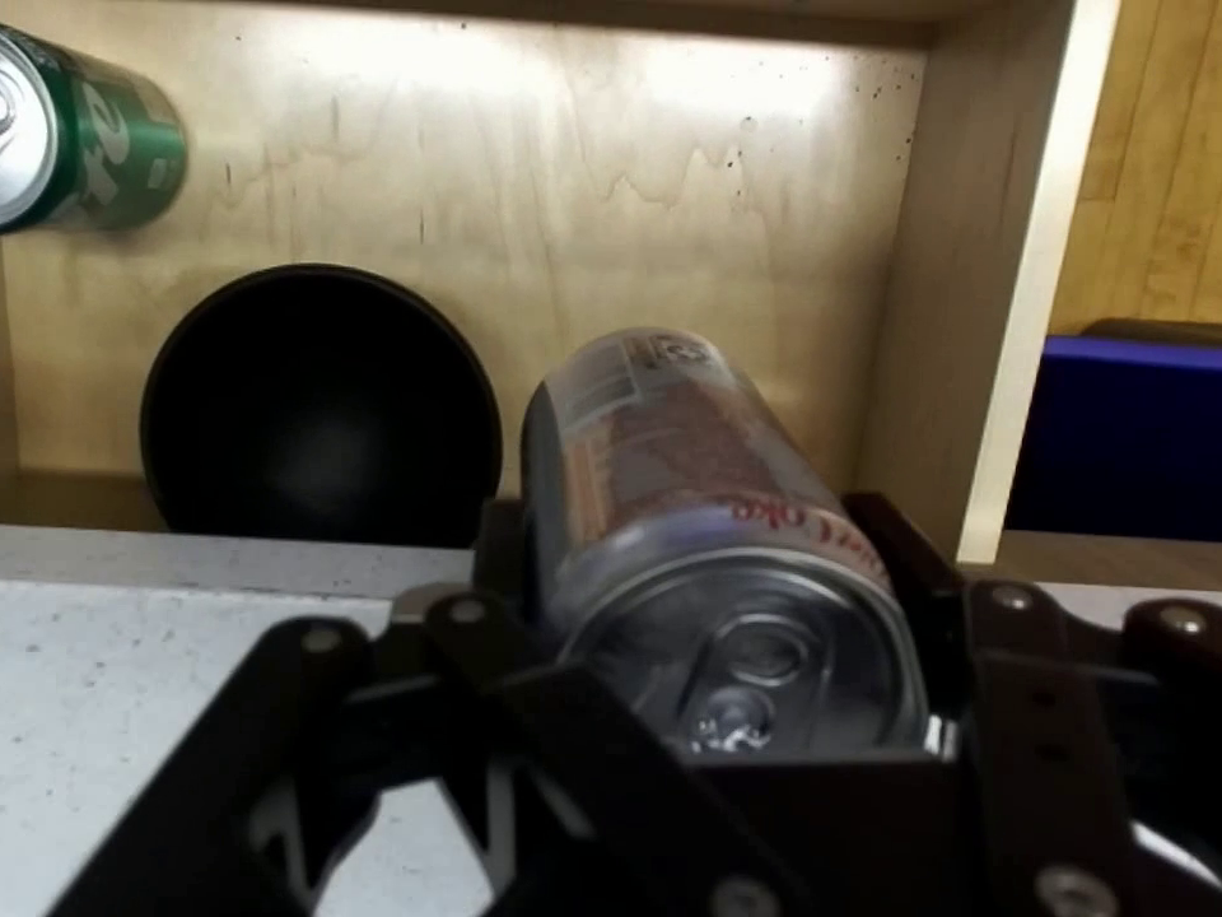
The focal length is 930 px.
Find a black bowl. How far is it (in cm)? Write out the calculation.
Pixel: (321, 406)
Opposite edges: (144, 392), (498, 413)
Apparent size = √((498 − 144)² + (413 − 392)²) = 355 px
Physical size ≈ 11.8 cm
Depth = focal length × physical size / apparent size = 930 × 11.8 / 355 = 30.9 cm
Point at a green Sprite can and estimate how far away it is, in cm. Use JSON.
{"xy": [110, 140], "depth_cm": 27.1}
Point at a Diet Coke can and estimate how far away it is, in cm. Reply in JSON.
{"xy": [695, 496], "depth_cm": 13.4}
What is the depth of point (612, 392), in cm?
17.1
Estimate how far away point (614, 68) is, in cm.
33.5
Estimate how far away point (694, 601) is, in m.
0.13
